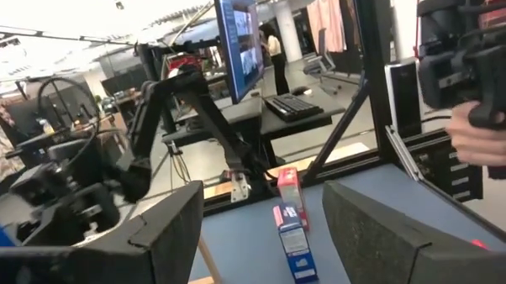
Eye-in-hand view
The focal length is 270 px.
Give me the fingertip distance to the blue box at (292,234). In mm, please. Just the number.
350
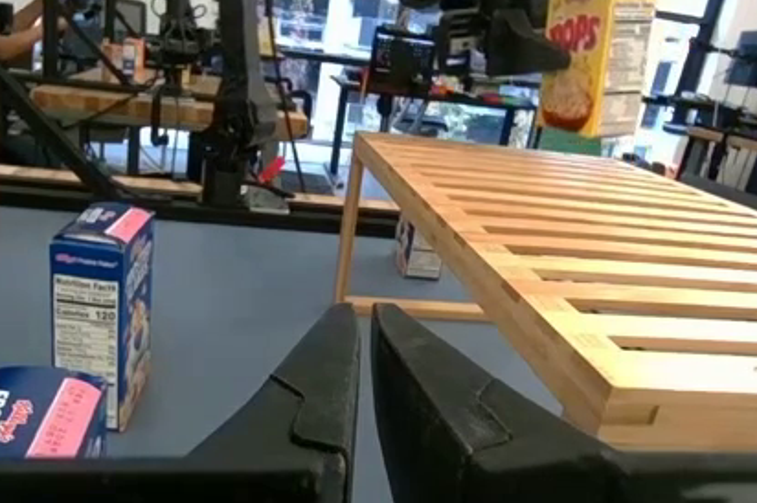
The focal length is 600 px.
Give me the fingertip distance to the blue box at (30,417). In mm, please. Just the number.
123
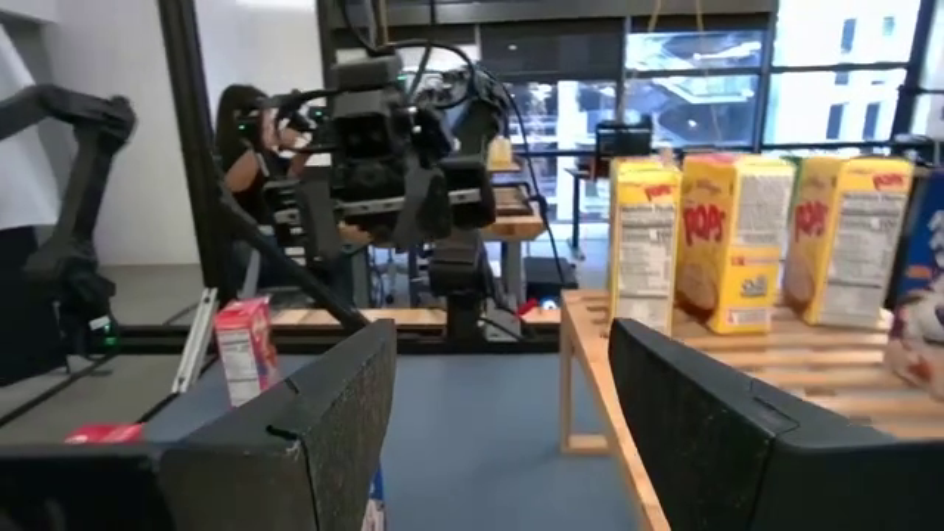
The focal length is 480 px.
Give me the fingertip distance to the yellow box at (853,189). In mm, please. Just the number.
343
